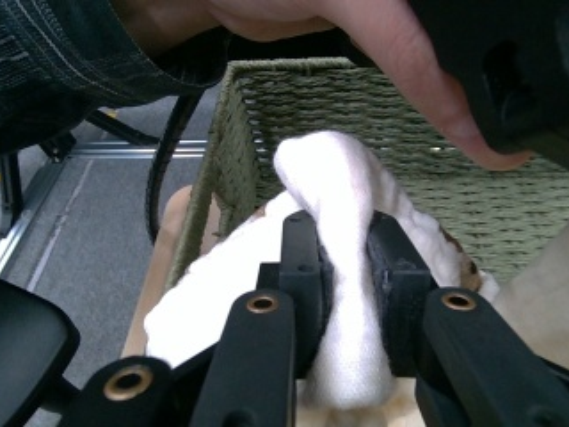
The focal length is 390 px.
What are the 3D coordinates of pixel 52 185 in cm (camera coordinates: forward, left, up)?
(131.6, 76.8, 9.2)

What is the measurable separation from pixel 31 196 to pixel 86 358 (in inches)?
24.81

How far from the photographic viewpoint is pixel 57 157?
1.371 metres

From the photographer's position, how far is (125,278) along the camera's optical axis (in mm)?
1078

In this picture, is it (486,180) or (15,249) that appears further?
(15,249)

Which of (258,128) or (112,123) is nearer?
(258,128)

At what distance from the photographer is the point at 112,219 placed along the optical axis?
3.941 feet

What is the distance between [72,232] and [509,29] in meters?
1.316

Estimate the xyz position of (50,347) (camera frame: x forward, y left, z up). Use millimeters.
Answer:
(259, 153, -88)

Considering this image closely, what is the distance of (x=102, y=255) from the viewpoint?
1.130 metres

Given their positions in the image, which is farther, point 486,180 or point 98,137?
point 98,137

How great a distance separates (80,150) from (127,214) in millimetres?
373

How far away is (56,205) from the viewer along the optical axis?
4.147 ft

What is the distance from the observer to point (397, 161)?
0.322m

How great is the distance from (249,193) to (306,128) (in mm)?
70

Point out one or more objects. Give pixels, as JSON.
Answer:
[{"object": "cloth", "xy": [336, 233]}]

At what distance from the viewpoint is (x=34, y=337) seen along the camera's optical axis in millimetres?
262

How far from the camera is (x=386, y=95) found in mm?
286
